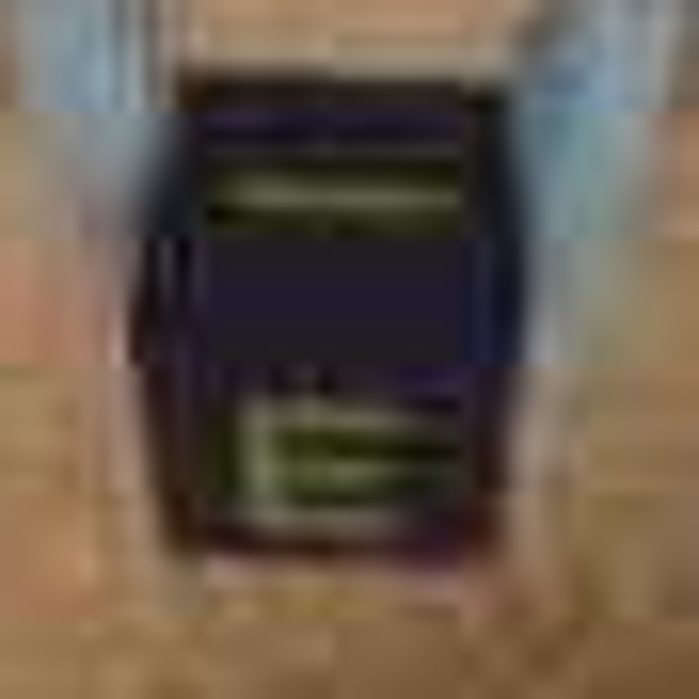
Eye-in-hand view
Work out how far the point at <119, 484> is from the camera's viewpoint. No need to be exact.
0.32 m.
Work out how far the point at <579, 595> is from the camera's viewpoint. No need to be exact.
0.31 m.
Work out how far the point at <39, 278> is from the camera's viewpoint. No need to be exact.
0.34 m.
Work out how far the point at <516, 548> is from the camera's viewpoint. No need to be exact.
0.31 m.
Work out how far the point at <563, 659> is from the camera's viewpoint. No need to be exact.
0.30 m.
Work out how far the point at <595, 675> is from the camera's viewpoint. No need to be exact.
0.30 m.
